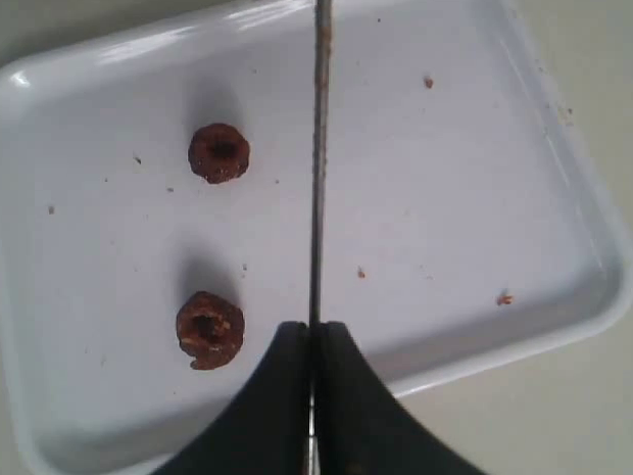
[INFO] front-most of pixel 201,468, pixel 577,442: Pixel 201,468
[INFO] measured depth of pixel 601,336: 211 millimetres
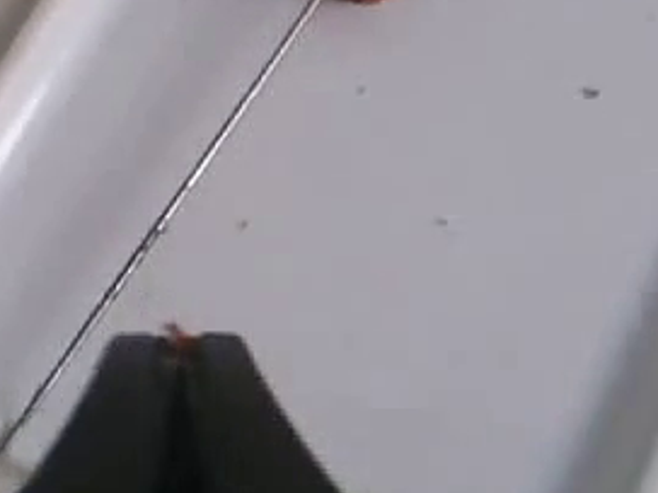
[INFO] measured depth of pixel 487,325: 298 millimetres
